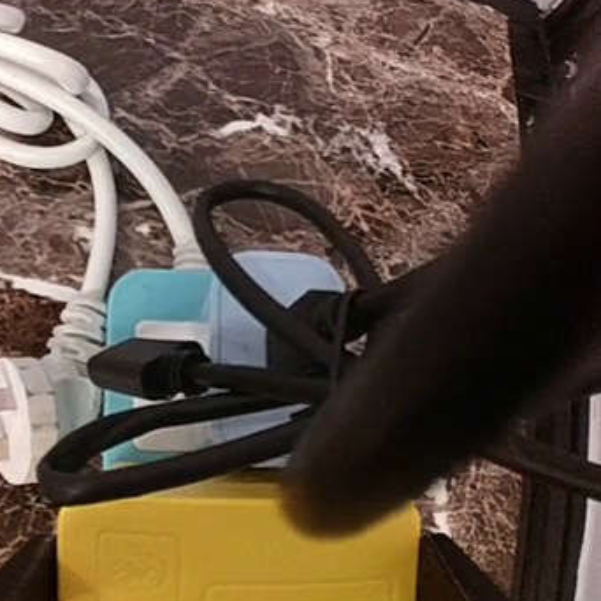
Q: Suppose the picture is drawn on a screen starting at its bottom row. Which shows up first, the yellow plug adapter or the blue power strip? Return JSON.
A: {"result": "the yellow plug adapter"}
Q: Suppose a robot must pull the yellow plug adapter, not push it, so it lines up with the image centre. Which side of the yellow plug adapter should the gripper hold, right or left? Return JSON.
A: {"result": "right"}
Q: Suppose the photo is turned upside down. Does the blue power strip end up nearer the top than the yellow plug adapter? Return JSON.
A: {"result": "no"}
Q: If the blue power strip and the yellow plug adapter were slid sideways until both sat on one line of sight from the camera, which would be hidden behind the other, the blue power strip or the yellow plug adapter? Return JSON.
A: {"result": "the blue power strip"}
